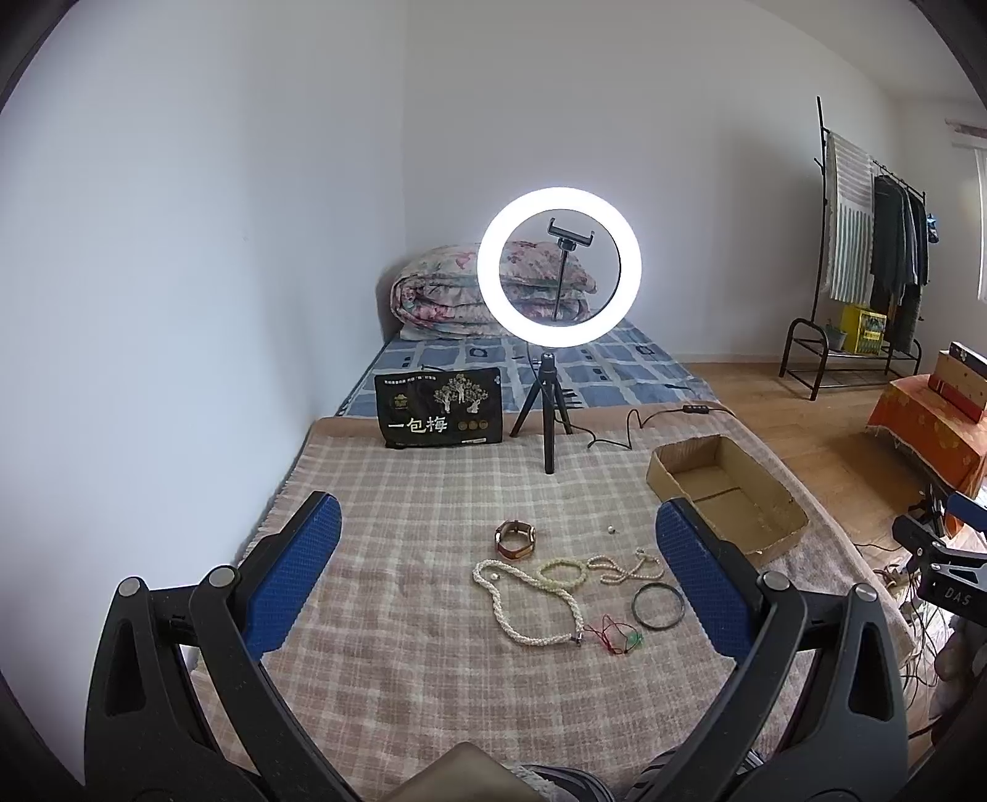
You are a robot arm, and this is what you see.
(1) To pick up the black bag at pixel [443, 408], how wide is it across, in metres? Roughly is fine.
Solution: About 0.14 m, judging by the image.
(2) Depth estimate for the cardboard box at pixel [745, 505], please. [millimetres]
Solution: Estimated at 504 mm.
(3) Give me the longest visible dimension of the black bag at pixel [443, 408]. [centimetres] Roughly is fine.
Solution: Roughly 23 cm at its longest.
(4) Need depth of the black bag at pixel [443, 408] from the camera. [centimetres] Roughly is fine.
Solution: 70 cm or so.
